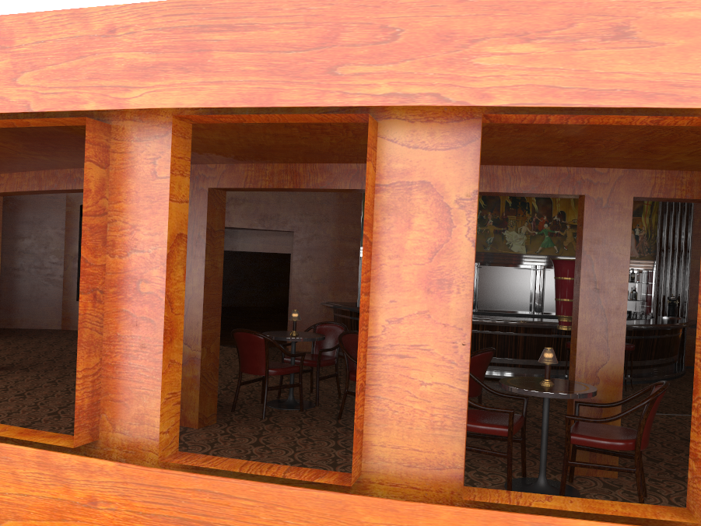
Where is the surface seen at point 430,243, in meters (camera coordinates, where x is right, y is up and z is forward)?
(0.32, 0.08, 2.75)

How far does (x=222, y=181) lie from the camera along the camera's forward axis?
581cm

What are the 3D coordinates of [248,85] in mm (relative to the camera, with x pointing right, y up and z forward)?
(-398, 692, 2723)

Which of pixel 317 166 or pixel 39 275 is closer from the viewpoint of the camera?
pixel 317 166

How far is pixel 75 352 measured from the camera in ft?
32.5

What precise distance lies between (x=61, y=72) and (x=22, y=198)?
10.6 meters

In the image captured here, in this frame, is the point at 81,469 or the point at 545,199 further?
the point at 545,199

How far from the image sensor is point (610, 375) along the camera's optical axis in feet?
16.3

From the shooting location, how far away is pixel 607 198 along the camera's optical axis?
497cm

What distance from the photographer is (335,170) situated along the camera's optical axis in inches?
214

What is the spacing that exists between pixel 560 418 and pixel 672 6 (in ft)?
17.3

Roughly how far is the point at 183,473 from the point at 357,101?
5.33 ft

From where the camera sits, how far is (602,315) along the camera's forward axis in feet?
16.3

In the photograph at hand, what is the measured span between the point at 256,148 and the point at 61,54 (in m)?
1.97

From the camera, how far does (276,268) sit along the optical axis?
2764 centimetres

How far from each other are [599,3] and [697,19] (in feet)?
1.09

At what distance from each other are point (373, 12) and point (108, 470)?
2.13 m

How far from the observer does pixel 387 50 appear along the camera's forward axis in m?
2.58

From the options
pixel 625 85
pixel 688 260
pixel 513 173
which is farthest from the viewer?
pixel 688 260

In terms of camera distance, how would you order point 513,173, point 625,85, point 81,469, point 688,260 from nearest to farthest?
point 625,85, point 81,469, point 513,173, point 688,260

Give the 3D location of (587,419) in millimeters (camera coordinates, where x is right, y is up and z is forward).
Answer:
(1482, -977, 4271)

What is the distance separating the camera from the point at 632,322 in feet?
39.9

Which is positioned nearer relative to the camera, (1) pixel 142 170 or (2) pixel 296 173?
(1) pixel 142 170
